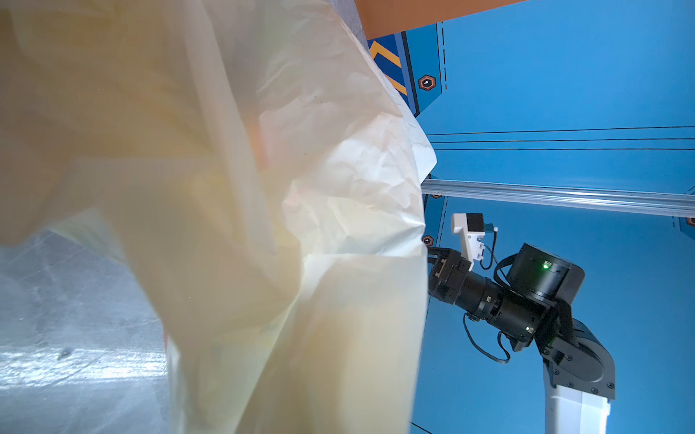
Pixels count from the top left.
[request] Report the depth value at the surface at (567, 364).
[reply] ~29.5 centimetres.
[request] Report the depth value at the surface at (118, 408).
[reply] ~22.5 centimetres.
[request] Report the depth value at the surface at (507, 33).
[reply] ~47.9 centimetres.
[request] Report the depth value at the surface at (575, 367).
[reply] ~29.3 centimetres.
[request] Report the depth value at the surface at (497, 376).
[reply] ~69.8 centimetres.
